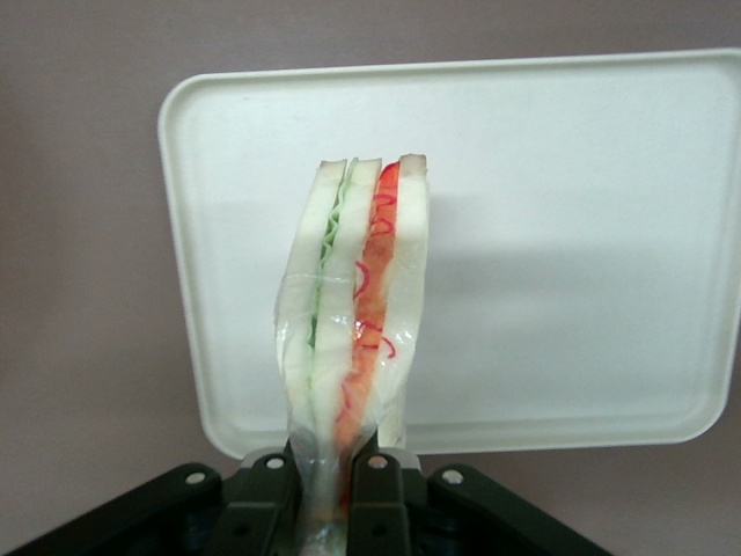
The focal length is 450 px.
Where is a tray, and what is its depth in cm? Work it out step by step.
Location: (602, 254)
Edge pixels: (447, 62), (465, 452)
Span in pixels = √((465 - 447)² + (452 - 62)²) = 390 px
Physical span ≈ 27.0 cm
Distance = focal length × physical span / span in pixels = 450 × 27.0 / 390 = 31.2 cm
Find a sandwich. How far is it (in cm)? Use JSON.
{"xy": [354, 313], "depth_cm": 13.8}
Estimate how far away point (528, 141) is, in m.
0.287
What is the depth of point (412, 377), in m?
0.326
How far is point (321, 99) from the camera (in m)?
0.281
